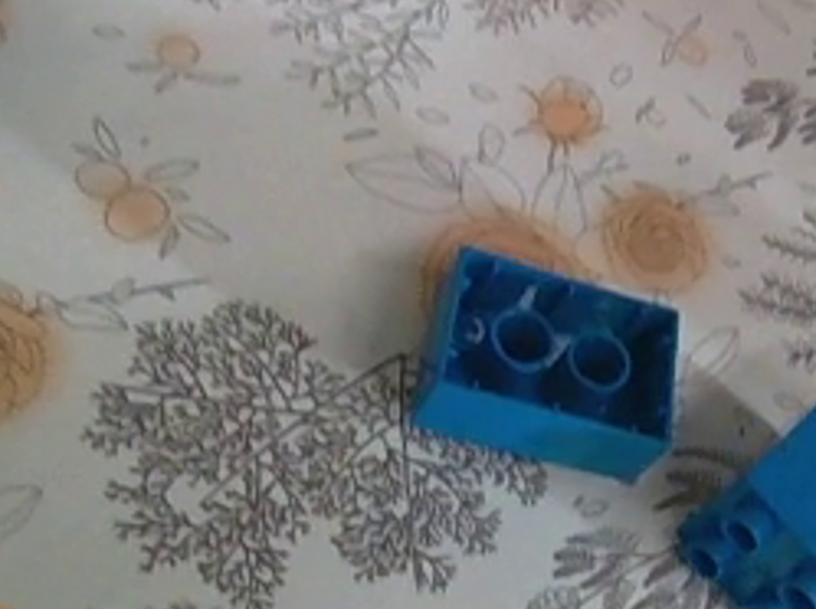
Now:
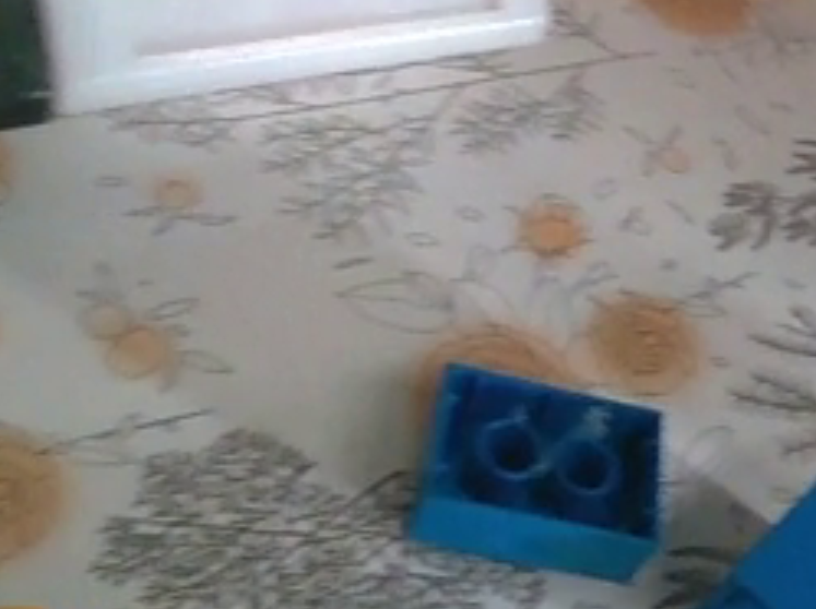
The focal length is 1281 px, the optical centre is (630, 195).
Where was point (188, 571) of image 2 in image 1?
[183, 444]
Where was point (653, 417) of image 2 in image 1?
[671, 316]
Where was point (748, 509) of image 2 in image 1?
[753, 413]
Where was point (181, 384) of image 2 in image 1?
[179, 250]
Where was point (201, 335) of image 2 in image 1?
[201, 200]
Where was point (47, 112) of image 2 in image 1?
out of view
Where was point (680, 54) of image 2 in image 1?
out of view
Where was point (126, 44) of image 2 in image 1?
out of view
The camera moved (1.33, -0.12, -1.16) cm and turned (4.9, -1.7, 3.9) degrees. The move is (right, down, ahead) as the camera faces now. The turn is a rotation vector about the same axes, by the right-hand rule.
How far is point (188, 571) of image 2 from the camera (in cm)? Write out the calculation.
In image 1: (183, 444)
Lens distortion: small
Without the rotation = (183, 444) rotated by (-4.9, 1.7, -3.9) degrees = (238, 586)
Shift in x = 238 − 188 = 50 px
Pixels from centre = 238 − 630 = -392 px
Depth = (focal length × move right − pixels from centre × move ahead) / shift = (1281 × 1.33 − (-392) × (-1.16)) / 50 = (1703.73 − 454.72) / 50 = 1249.01 / 50 = 25.0 cm
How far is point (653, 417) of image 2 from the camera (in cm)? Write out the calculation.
In image 1: (671, 316)
Lens distortion: small
Without the rotation = (671, 316) rotated by (-4.9, 1.7, -3.9) degrees = (722, 423)
Shift in x = 722 − 653 = 69 px
Pixels from centre = 722 − 630 = 92 px
Depth = (focal length × move right − pixels from centre × move ahead) / shift = (1281 × 1.33 − 92 × (-1.16)) / 69 = (1703.73 − (-106.72)) / 69 = 1810.45 / 69 = 26.2 cm
